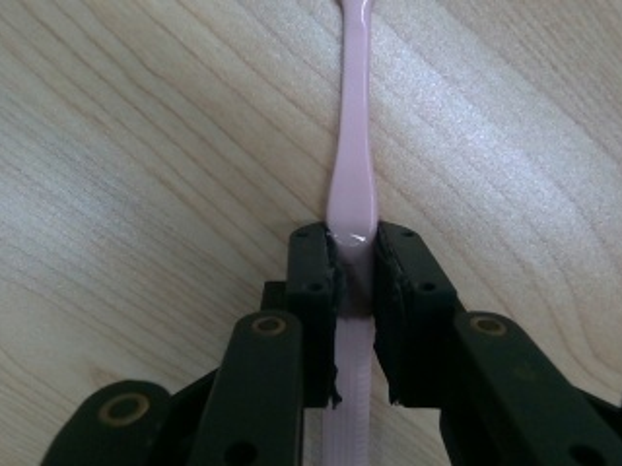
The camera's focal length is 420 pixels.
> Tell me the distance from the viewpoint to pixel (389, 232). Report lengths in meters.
From the lens, pixel (389, 232) is about 0.090m away.
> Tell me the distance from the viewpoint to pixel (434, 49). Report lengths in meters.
From the lens, pixel (434, 49) is about 0.099m away.
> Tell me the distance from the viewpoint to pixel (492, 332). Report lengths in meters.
From the lens, pixel (492, 332) is about 0.067m away.
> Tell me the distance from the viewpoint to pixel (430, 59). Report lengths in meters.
From the lens, pixel (430, 59) is about 0.099m away.
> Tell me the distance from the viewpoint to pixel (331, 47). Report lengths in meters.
From the lens, pixel (331, 47) is about 0.100m away.
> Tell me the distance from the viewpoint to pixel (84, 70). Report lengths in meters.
From the lens, pixel (84, 70) is about 0.103m away.
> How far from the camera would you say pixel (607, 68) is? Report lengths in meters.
Measured from the camera, pixel (607, 68) is 0.099m away.
